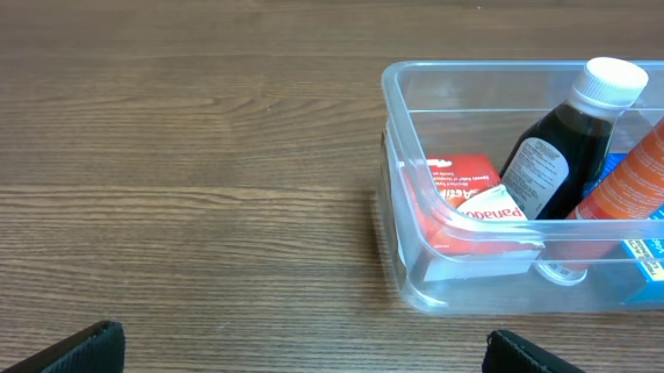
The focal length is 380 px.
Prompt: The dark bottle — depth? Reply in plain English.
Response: That's 0.229 m.

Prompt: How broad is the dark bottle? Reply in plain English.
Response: I'd estimate 0.041 m.

